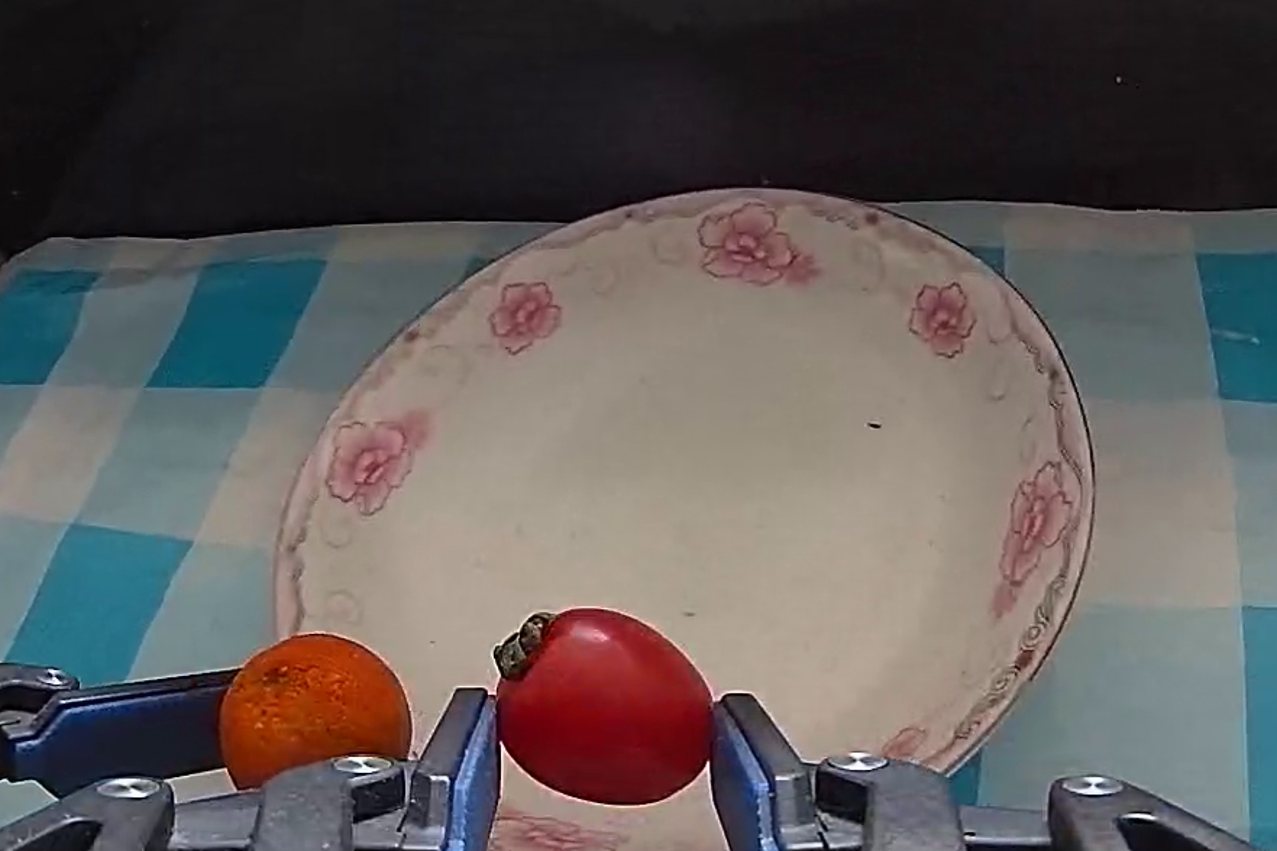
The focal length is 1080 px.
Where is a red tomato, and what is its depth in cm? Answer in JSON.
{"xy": [604, 705], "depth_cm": 13.2}
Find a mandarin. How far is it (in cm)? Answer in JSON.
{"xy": [313, 708], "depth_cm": 17.2}
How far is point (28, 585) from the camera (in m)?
0.308
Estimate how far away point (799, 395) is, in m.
0.260
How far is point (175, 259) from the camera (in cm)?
38.6
